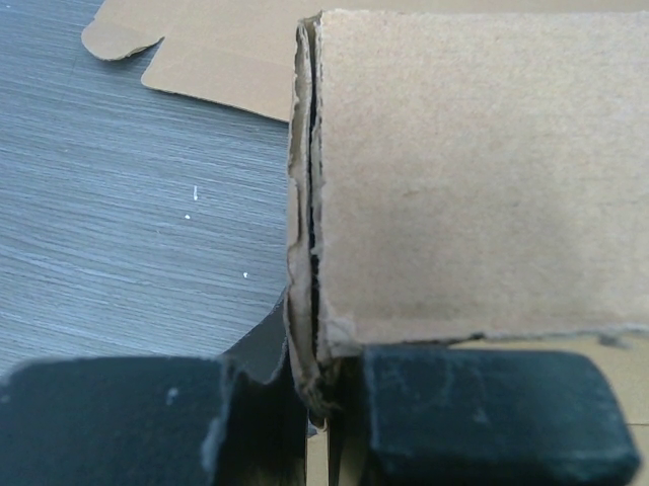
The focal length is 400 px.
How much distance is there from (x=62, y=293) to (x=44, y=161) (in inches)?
3.92

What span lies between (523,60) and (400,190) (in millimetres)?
39

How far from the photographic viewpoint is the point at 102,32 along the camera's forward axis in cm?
31.0

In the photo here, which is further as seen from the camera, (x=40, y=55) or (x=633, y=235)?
(x=40, y=55)

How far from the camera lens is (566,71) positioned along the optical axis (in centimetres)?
7.8

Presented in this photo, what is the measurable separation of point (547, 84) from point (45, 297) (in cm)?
27.0

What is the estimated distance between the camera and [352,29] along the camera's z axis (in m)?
0.079

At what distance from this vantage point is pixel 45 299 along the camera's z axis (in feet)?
0.768

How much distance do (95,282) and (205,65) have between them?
0.178 metres

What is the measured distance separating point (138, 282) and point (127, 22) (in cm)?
22.2

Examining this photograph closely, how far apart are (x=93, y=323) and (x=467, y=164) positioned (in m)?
0.233

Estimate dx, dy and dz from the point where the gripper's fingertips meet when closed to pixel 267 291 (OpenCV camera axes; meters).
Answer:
(-0.031, 0.009, 0.087)

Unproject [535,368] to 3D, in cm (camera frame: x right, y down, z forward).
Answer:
(1.8, 1.1, 3.4)

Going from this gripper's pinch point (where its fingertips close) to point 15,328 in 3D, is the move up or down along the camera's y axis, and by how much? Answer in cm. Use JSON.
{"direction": "down", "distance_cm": 3.0}

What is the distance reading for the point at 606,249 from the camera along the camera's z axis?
0.066 metres

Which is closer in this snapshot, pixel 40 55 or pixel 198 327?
pixel 198 327

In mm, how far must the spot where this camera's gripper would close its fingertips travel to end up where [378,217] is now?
87

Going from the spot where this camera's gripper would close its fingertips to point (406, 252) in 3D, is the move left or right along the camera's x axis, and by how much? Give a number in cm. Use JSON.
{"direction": "right", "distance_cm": 1.6}

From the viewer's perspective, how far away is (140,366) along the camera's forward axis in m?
0.034

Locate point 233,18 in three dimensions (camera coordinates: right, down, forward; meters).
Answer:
(-0.074, -0.184, 0.320)

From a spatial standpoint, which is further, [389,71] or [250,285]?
[250,285]

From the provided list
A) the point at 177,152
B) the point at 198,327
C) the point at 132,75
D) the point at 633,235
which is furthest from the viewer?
the point at 132,75

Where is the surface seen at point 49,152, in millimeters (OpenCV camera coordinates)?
(-192, -64, 273)

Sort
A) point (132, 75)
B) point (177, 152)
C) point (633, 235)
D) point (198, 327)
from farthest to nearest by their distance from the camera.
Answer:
point (132, 75), point (177, 152), point (198, 327), point (633, 235)

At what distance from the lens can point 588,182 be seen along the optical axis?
7.0 centimetres

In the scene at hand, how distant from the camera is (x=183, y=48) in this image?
1.008 feet

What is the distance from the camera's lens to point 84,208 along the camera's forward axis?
0.257 m
